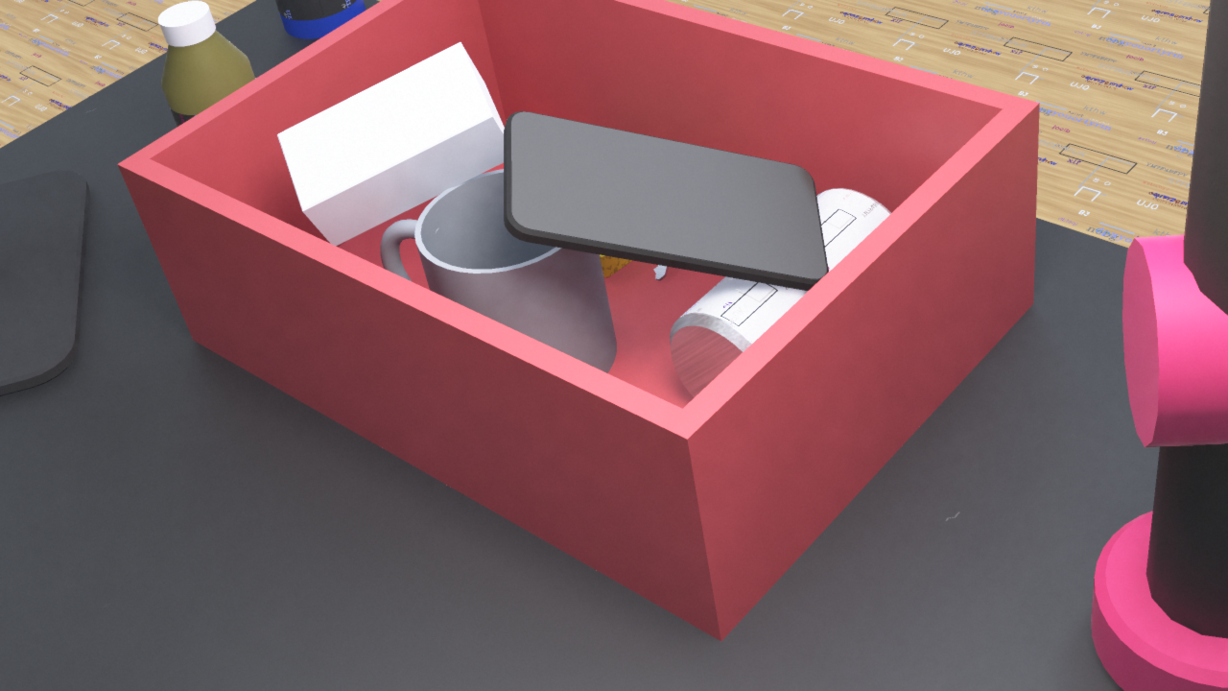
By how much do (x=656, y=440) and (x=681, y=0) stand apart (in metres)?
2.011

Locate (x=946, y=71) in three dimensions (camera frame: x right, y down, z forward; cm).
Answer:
(48.2, -39.7, 222.3)

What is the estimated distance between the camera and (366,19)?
87.2cm

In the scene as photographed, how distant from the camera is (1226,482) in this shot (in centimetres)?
52.2

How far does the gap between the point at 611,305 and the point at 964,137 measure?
0.209 meters

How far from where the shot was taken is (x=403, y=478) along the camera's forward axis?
75.6 centimetres

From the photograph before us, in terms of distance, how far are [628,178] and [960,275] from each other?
0.523ft

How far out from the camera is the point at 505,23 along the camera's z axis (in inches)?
36.37

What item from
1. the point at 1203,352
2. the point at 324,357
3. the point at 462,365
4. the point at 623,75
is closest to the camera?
the point at 1203,352

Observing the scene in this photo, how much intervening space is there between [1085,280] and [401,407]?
355 millimetres

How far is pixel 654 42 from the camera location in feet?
2.765

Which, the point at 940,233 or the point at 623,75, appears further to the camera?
the point at 623,75

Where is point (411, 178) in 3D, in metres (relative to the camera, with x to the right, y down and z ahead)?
(-0.100, -0.082, 0.759)

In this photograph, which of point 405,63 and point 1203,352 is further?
point 405,63

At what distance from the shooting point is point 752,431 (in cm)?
60.9

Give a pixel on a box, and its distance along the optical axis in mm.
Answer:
(394,145), 751 mm

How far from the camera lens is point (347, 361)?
741mm

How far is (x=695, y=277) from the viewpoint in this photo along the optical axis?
83.7cm
